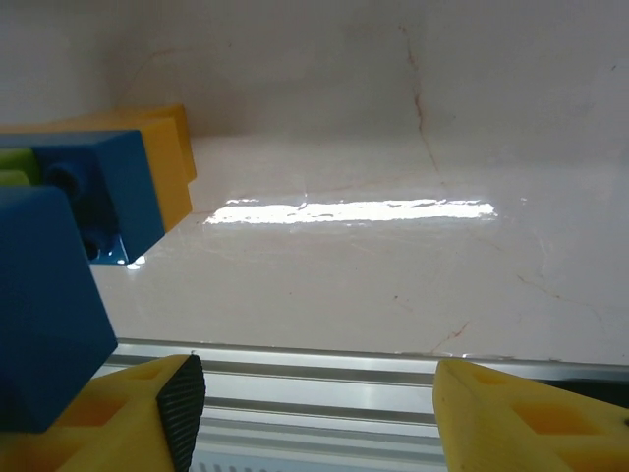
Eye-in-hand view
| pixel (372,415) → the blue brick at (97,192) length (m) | 0.186 |
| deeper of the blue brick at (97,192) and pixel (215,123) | pixel (215,123) |
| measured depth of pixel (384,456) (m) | 0.231 |
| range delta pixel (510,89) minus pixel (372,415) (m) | -0.082 |
